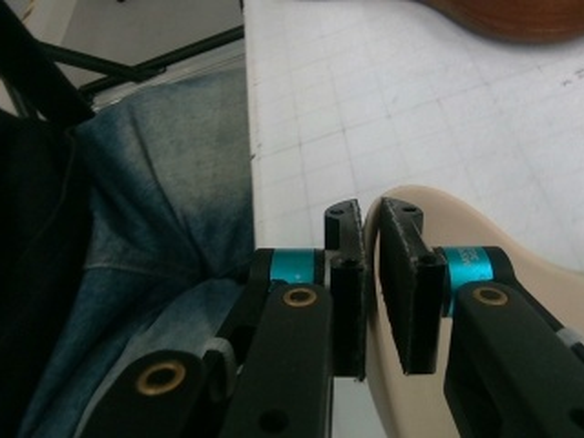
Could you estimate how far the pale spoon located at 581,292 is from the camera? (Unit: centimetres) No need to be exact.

11 centimetres

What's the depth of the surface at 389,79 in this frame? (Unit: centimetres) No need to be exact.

21 centimetres

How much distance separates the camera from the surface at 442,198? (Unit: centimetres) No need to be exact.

16 centimetres

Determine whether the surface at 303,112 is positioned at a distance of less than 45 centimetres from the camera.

yes

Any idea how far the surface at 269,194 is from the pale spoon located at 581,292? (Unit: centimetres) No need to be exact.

14 centimetres

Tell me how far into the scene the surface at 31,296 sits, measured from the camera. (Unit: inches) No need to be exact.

10 inches

